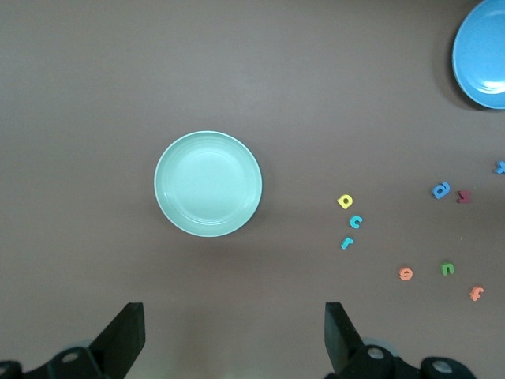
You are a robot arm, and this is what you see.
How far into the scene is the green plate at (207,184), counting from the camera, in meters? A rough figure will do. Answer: 0.58 meters.
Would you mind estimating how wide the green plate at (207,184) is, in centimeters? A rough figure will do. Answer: 20 centimeters.
